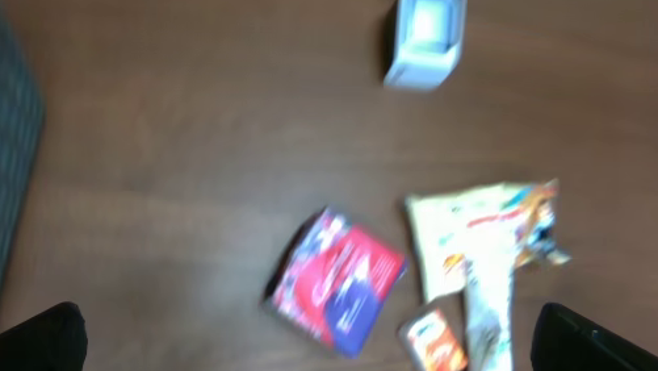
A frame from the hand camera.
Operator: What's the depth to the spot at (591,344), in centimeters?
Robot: 7.6 cm
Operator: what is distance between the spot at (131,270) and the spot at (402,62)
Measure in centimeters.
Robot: 43.0 cm
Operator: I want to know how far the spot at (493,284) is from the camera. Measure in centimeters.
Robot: 54.6 cm
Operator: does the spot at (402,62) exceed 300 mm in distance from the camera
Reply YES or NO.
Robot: YES
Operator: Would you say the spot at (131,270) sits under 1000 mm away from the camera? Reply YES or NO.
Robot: YES
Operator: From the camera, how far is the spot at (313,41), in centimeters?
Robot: 61.4 cm
